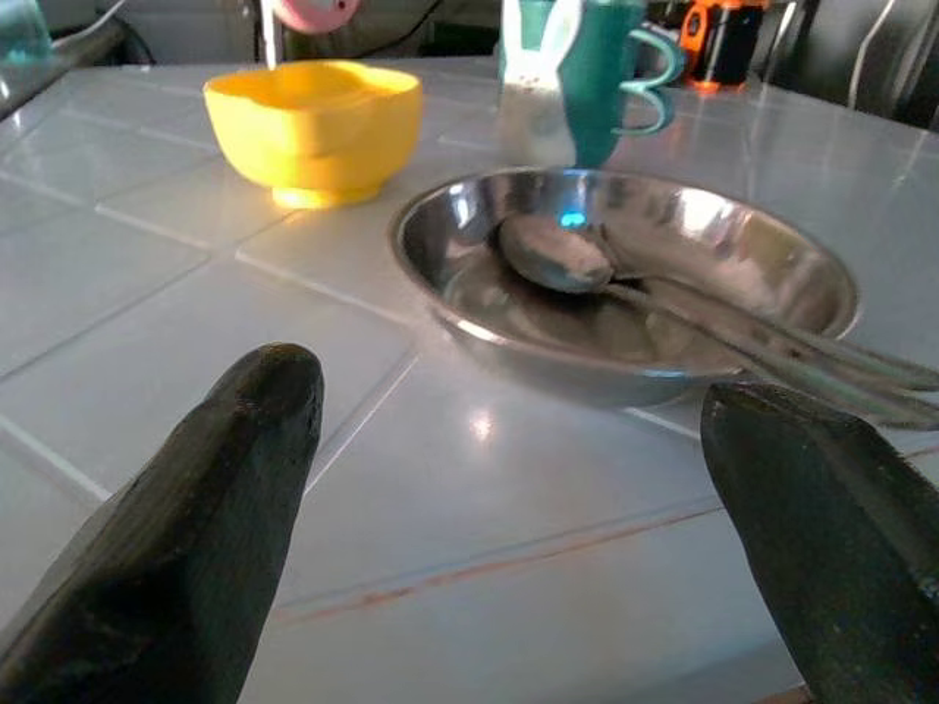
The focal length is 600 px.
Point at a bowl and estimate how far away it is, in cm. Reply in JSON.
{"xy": [314, 129], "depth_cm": 25.4}
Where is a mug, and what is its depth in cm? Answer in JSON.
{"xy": [580, 74], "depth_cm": 32.1}
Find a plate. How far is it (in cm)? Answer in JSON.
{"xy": [734, 258], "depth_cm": 24.8}
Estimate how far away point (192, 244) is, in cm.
27.8
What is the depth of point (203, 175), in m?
0.357
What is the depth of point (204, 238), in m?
0.284
